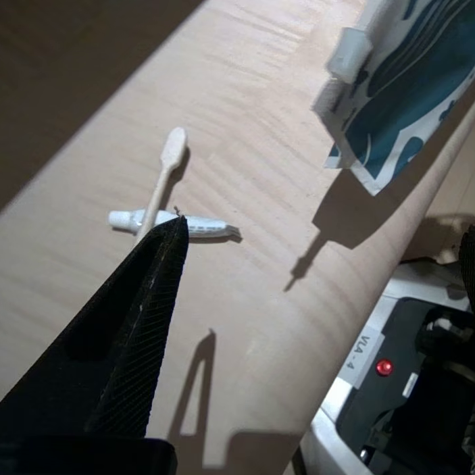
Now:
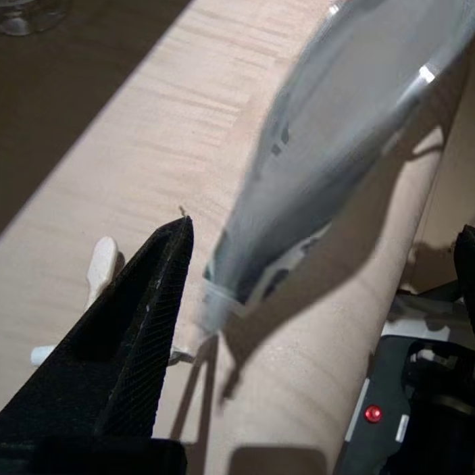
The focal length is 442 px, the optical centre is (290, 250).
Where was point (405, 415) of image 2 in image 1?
[414, 374]
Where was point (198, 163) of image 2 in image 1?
[260, 80]
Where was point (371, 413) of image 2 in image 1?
[382, 366]
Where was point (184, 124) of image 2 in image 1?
[252, 45]
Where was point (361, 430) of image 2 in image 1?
[370, 380]
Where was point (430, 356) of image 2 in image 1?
[447, 325]
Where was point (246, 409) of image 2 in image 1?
[281, 285]
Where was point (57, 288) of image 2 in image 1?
[132, 168]
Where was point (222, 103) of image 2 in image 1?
[287, 30]
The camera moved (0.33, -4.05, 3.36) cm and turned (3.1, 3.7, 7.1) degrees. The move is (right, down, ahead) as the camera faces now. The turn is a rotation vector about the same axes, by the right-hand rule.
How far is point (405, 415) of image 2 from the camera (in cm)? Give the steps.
Same point in image 1: (414, 374)
Lens distortion: small
Without the rotation = (414, 374) rotated by (-3.1, -3.7, -7.1) degrees = (401, 383)
Disparity in y = 383 − 415 = -32 px
Pixels from centre = 383 − 250 = 133 px
Depth = (focal length × move down − pixels from centre × move ahead) ÷ disparity = (442 × (-4.05) − 133 × 3.36) ÷ (-32) = (-1790.1 − 446.88) ÷ (-32) = -2236.98 ÷ (-32) = 69.9 cm
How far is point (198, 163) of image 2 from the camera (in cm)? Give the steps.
Same point in image 1: (260, 80)
Lens distortion: small
Without the rotation = (260, 80) rotated by (-3.1, -3.7, -7.1) degrees = (213, 112)
Disparity in y = 112 − 163 = -51 px
Pixels from centre = 112 − 250 = -138 px
Depth = (focal length × move down − pixels from centre × move ahead) ÷ disparity = (442 × (-4.05) − (-138) × 3.36) ÷ (-51) = (-1790.1 − (-463.68)) ÷ (-51) = -1326.42 ÷ (-51) = 26.0 cm
